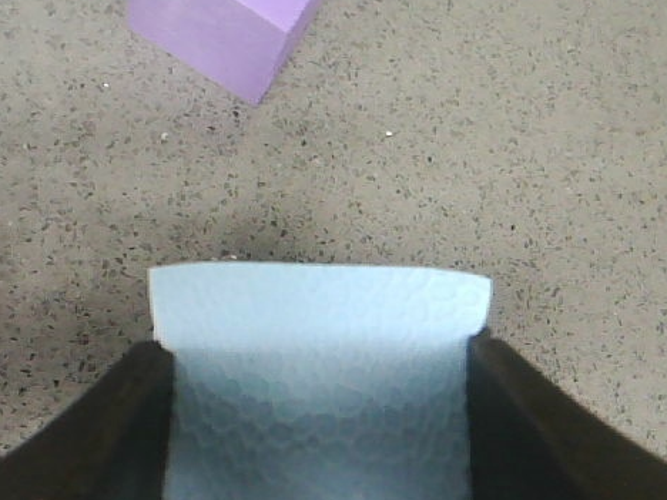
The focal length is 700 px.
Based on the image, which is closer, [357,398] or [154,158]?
[357,398]

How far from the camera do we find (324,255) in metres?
0.273

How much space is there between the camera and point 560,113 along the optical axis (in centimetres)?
32.2

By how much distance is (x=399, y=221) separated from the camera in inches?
11.27

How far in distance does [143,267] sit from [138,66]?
0.260ft

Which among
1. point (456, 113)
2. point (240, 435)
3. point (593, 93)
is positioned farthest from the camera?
point (593, 93)

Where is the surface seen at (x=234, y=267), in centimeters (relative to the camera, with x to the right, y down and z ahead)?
(-1.7, 0.3, 11.6)

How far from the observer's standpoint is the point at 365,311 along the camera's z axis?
11.6cm

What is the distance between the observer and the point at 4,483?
7.5cm

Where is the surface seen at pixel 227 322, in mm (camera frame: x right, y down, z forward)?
(-17, 12, 115)

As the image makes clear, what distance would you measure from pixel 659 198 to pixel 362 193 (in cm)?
14.5

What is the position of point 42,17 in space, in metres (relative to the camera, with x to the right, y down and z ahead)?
(-0.110, -0.088, 0.261)

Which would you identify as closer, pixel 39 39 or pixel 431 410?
pixel 431 410

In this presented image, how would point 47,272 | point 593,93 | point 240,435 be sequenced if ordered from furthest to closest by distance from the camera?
point 593,93, point 47,272, point 240,435

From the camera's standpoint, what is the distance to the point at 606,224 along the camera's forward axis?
12.43 inches

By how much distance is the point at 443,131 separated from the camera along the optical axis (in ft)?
0.991

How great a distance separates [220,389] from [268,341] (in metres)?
0.011

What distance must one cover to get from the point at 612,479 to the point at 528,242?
0.232 metres

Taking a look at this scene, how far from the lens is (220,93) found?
27.5 cm

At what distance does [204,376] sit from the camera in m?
0.114

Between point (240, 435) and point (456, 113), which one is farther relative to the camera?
point (456, 113)

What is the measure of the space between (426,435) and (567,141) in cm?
23.9

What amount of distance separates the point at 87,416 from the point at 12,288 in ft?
0.547
